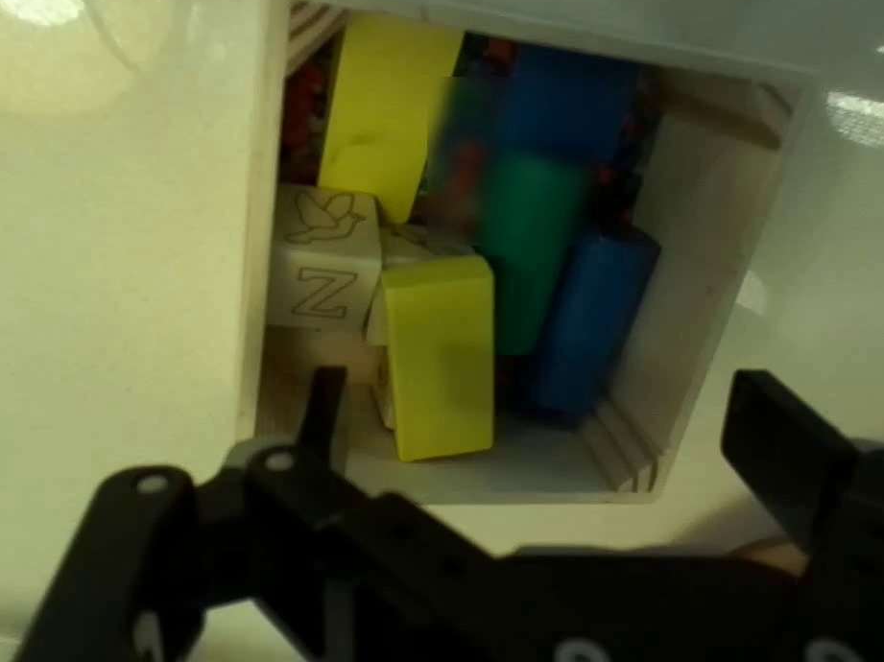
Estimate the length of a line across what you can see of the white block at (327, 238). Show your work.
Actual span ≈ 4.0 cm
Endpoints: (320, 327), (331, 190)
Span in pixels = √((331 - 320)² + (327 - 190)²) = 137 px
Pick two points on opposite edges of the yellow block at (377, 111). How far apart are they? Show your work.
Actual span ≈ 2.9 cm
Endpoints: (332, 98), (432, 128)
Span in pixels = √((432 - 332)² + (128 - 98)²) = 104 px
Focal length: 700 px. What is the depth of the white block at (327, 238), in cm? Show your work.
Depth = focal length × actual span / span in pixels = 700 × 4.0 / 137 = 20.4 cm
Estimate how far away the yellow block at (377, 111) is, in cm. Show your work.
Depth = focal length × actual span / span in pixels = 700 × 2.9 / 104 = 19.5 cm
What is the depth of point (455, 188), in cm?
21.9
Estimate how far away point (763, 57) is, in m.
0.225
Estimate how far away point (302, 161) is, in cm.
20.7
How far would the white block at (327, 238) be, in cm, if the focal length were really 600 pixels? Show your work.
Depth = focal length × actual span / span in pixels = 600 × 4.0 / 137 = 17.5 cm
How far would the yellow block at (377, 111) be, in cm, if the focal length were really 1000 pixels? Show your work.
Depth = focal length × actual span / span in pixels = 1000 × 2.9 / 104 = 27.9 cm
